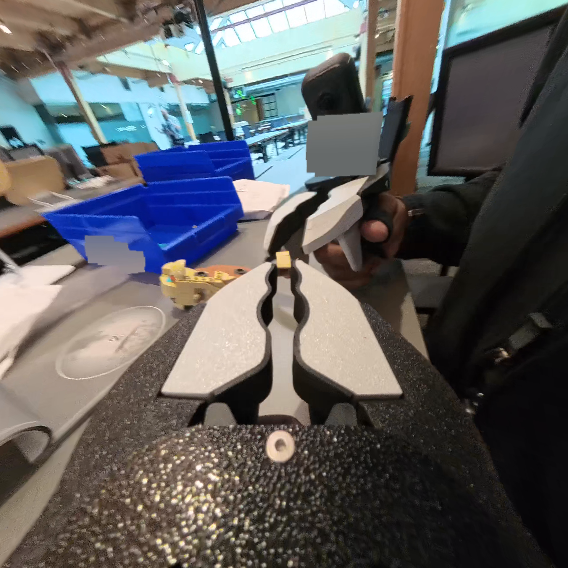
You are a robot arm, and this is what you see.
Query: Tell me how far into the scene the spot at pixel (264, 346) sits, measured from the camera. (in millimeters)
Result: It's about 76 millimeters away.
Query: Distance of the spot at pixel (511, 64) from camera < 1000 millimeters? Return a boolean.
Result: True
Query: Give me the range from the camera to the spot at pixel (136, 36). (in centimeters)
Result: 494.6 centimeters.
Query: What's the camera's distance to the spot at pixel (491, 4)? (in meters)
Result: It's roughly 3.009 meters from the lens.
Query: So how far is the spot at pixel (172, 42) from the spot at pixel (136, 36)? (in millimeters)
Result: It comes to 937 millimeters.
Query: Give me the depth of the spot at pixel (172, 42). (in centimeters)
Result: 472.8 centimeters, roughly.
